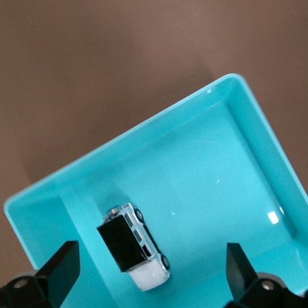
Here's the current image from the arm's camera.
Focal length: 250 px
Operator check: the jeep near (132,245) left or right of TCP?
left
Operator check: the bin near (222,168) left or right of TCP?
right
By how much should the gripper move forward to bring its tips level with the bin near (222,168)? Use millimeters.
around 172 mm
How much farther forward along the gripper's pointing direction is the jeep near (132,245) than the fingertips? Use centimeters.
around 13.6 cm
